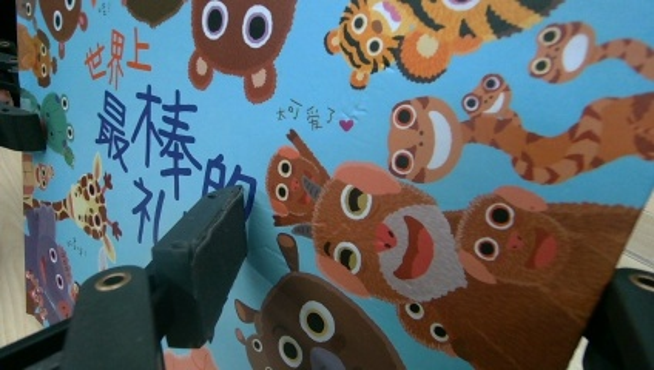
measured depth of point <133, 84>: 134 millimetres.
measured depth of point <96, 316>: 55 millimetres.
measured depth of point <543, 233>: 65 millimetres.
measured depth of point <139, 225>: 153 millimetres.
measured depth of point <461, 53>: 69 millimetres.
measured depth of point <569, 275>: 64 millimetres.
